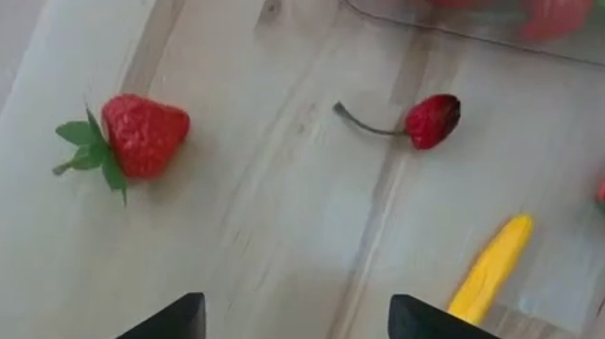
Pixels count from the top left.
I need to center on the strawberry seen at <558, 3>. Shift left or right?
Right.
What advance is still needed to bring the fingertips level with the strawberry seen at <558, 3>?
91 millimetres.
